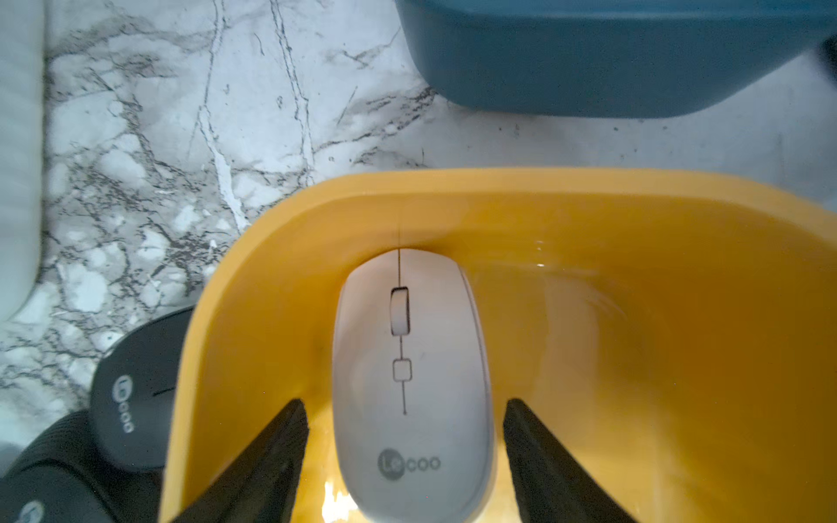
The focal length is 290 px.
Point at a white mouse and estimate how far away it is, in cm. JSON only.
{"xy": [411, 387], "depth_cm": 9.7}
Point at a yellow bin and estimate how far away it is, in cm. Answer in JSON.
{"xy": [684, 440], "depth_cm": 10.6}
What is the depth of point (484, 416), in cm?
9.7
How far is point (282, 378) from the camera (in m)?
0.104
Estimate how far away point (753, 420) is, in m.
0.085
